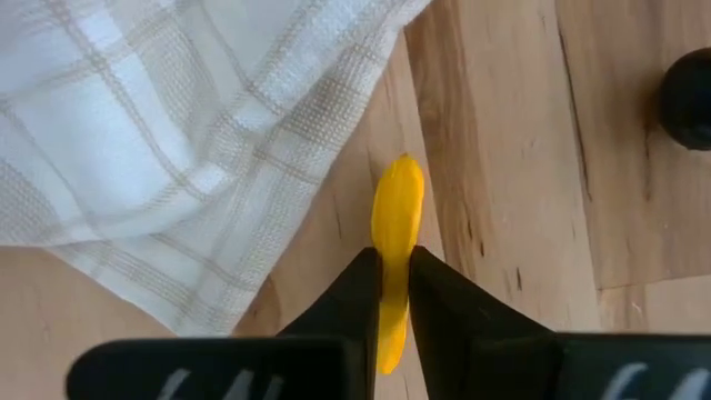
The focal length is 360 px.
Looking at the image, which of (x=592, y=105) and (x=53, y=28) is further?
(x=592, y=105)

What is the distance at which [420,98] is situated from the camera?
10.9 centimetres

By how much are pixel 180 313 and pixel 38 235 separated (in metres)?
0.046

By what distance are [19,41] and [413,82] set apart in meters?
0.095

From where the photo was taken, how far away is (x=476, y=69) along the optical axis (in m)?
0.106

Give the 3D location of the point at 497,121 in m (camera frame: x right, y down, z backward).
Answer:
(0.040, -0.023, -0.107)

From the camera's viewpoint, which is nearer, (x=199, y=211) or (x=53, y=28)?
(x=53, y=28)

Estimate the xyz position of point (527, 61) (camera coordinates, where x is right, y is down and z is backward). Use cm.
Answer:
(4.8, -4.0, -10.4)

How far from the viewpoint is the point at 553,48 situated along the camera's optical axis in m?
0.103

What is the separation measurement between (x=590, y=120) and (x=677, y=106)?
0.063ft

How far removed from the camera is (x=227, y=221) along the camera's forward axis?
11.1cm

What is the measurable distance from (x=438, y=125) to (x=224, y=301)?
8.7 centimetres

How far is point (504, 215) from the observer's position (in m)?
0.110

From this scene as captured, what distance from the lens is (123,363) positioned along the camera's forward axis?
35 millimetres

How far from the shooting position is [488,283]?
11.3 centimetres

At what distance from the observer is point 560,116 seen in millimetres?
105
